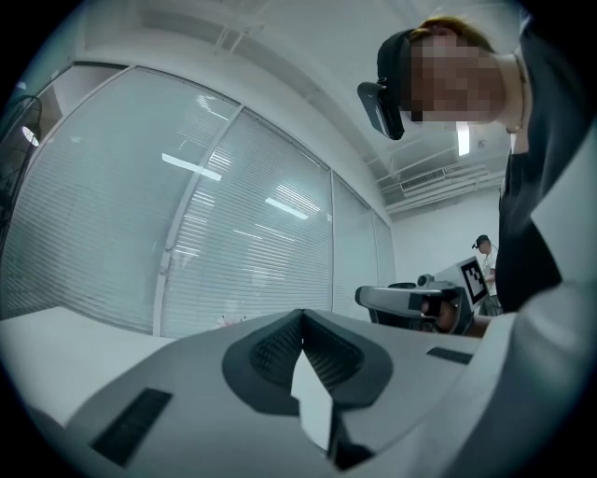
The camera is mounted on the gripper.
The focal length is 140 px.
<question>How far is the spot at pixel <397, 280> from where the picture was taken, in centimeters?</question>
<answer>226 cm.</answer>
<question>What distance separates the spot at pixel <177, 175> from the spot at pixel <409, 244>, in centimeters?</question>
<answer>328 cm.</answer>
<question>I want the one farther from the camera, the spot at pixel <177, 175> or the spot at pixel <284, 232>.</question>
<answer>The spot at pixel <284, 232>.</answer>
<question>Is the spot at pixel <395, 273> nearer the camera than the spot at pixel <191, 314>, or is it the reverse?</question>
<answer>The spot at pixel <191, 314>.</answer>
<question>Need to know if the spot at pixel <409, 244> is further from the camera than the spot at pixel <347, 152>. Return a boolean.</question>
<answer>True</answer>
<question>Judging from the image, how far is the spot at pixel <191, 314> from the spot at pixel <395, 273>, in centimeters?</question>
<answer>288 cm.</answer>
